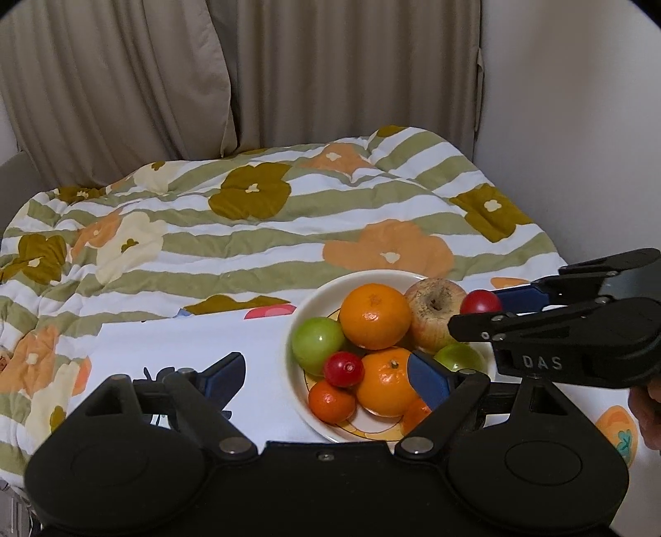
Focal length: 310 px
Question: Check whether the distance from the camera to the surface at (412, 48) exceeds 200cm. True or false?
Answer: false

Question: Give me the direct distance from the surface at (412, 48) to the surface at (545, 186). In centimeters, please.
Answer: 74.5cm

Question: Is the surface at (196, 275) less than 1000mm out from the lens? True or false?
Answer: true

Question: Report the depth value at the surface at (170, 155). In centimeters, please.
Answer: 108.3cm

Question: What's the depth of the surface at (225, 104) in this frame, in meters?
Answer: 0.885m

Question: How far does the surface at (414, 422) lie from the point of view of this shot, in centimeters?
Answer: 20.2cm

